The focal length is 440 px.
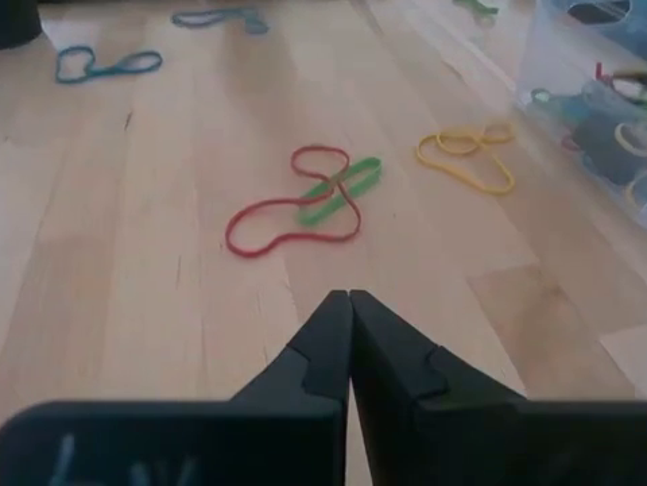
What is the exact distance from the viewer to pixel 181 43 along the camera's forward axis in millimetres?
448

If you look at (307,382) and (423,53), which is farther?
(423,53)

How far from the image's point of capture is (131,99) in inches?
14.45

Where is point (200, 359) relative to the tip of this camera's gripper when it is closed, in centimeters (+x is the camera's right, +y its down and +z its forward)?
(-6.5, 3.6, 9.3)

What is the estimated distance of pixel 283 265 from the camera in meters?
0.245

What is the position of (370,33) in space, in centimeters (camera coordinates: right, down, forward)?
(5.1, -22.9, 47.8)

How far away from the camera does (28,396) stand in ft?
0.615

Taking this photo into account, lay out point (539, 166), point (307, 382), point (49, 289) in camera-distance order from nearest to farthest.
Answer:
point (307, 382) < point (49, 289) < point (539, 166)

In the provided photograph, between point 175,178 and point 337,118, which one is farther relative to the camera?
point 337,118

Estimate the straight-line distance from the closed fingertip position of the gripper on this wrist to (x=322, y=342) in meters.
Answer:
0.035

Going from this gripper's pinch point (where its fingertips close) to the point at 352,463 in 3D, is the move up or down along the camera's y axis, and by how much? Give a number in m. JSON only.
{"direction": "down", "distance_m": 0.069}

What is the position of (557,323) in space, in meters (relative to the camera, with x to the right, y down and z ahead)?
(0.118, 0.040, 0.223)

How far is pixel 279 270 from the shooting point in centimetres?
24.2

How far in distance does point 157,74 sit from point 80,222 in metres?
0.197

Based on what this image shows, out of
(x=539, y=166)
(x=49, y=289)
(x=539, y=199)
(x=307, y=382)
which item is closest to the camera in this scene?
(x=307, y=382)

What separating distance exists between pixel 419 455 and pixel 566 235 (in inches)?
9.79

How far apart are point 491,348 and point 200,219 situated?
17.9 centimetres

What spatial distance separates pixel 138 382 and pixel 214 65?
0.321 m

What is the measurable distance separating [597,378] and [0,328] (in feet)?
0.940

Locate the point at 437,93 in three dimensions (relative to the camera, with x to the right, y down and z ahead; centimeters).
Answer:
(10.0, -13.1, 38.6)

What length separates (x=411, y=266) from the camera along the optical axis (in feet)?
0.811

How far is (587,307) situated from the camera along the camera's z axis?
23.1 centimetres

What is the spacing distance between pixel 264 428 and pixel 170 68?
0.439m

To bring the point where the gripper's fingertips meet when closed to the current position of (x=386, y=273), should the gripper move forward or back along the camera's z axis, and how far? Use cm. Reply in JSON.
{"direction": "forward", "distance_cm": 13.3}

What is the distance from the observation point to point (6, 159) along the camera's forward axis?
1.003 ft

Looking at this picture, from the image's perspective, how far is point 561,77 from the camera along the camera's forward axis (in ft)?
1.108

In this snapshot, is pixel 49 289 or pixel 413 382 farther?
pixel 49 289
